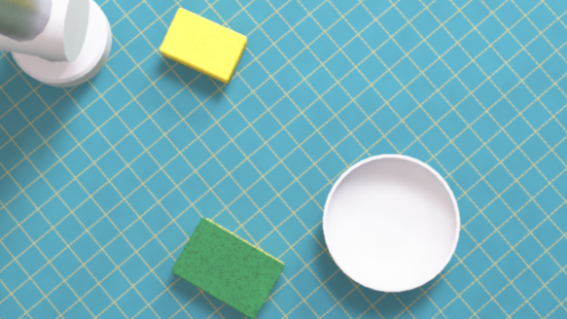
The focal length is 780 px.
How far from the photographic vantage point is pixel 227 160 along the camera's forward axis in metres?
0.940

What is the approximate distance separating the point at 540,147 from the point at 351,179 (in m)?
0.234

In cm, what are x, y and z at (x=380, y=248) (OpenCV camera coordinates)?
(11.5, 10.5, 92.9)

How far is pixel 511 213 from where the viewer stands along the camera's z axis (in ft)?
3.077

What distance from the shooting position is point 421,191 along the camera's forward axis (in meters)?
0.928

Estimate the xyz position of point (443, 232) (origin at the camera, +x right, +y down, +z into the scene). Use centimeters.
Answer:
(18.7, 8.6, 91.6)

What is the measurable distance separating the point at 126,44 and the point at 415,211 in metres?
0.402

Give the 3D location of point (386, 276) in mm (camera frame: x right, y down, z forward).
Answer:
(120, 136, 913)

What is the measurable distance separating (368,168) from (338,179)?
4.2cm

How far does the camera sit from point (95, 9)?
917mm

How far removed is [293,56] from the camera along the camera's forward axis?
950 mm

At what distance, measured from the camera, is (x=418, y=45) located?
953 mm

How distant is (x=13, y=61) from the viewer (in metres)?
0.947

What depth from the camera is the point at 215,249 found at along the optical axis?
907 millimetres

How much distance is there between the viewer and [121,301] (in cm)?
92.6
